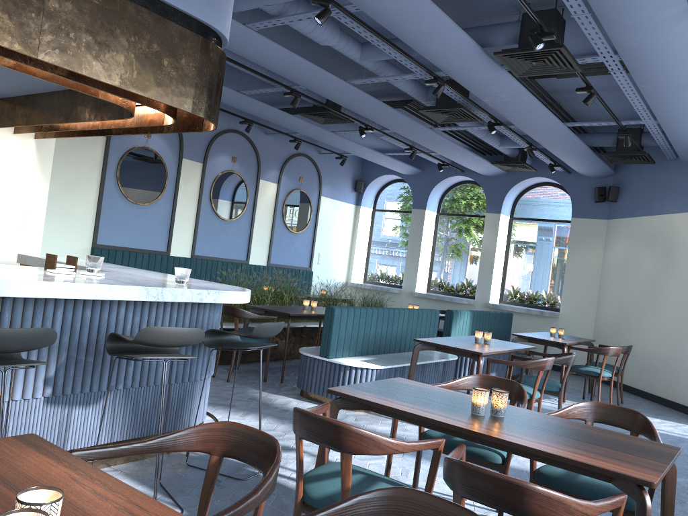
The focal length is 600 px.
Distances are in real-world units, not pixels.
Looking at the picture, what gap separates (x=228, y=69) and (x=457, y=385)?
6.35m

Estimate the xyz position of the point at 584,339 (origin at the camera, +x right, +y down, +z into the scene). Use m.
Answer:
(3.33, 1.13, 8.25)

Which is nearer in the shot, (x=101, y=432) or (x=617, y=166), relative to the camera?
(x=101, y=432)

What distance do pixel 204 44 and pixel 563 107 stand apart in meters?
5.94

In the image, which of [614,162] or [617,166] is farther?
[617,166]

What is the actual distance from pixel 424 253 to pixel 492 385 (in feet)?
28.3

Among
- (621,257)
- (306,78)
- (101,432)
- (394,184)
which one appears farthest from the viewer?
(394,184)

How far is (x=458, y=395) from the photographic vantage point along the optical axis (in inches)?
124

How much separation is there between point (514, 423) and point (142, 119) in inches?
136

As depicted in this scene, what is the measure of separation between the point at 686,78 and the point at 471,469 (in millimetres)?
4917

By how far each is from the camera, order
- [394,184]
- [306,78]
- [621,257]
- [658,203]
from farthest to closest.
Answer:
[394,184] → [621,257] → [658,203] → [306,78]

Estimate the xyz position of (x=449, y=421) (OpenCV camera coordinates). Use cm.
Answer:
(45, 70, 255)

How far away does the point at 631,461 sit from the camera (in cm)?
229

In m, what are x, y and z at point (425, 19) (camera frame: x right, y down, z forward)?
(0.66, -1.92, 4.80)

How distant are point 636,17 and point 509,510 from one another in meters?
3.84

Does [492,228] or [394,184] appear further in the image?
[394,184]

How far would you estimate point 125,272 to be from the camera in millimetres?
4368

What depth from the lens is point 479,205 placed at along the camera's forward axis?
39.3ft

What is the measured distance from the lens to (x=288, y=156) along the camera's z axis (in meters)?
11.2

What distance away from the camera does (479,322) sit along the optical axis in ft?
27.8

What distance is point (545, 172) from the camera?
10.8 metres

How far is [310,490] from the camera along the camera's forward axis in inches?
93.1

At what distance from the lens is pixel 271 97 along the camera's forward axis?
31.7ft
